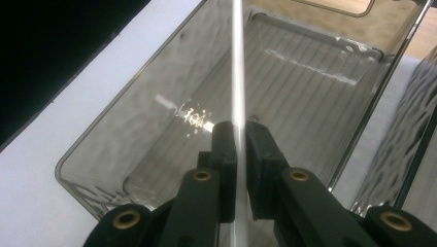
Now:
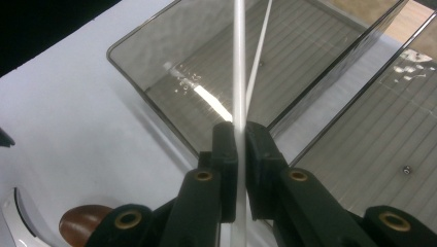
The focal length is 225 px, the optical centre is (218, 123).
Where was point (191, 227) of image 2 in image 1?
on the gripper
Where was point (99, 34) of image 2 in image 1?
[61, 119]
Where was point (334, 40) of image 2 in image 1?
[333, 70]
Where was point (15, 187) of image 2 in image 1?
out of view
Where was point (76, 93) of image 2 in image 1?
[42, 201]
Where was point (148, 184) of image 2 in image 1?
out of view
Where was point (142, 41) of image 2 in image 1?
[102, 137]
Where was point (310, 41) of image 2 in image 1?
[306, 78]
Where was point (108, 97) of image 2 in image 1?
hidden
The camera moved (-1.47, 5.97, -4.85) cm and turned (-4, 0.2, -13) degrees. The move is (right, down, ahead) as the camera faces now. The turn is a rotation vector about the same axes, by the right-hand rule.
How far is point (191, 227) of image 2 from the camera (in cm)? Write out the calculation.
Match in image 1: it moves with the camera, so can't triangulate
Depth ≈ 4.6 cm
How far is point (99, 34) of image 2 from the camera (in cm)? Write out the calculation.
Match in image 1: (61, 119)
Lens distortion: small
Corrected for the turn = (61, 119) rotated by (4, -0.2, 13) degrees = (65, 68)
Shift in x = 65 − 99 = -34 px
Pixels from centre = 65 − 218 = -153 px
Depth = (focal length × move right − pixels from centre × move ahead) / shift = (225 × (-1.47) − (-153) × (-4.85)) / (-34) = (-330.75 − 742.05) / (-34) = -1072.8 / (-34) = 31.6 cm
